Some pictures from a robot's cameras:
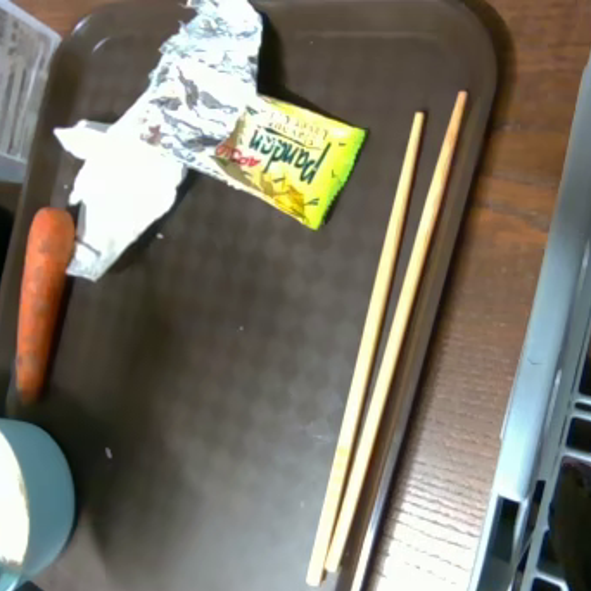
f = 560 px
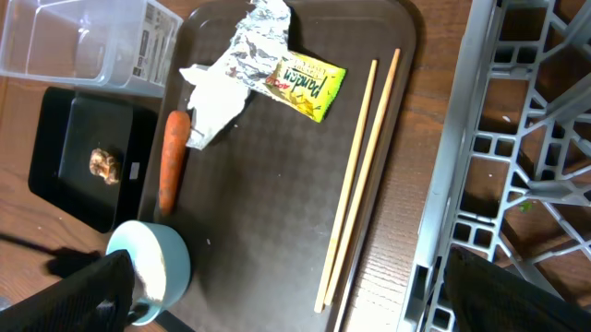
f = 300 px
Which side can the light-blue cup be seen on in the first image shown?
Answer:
left
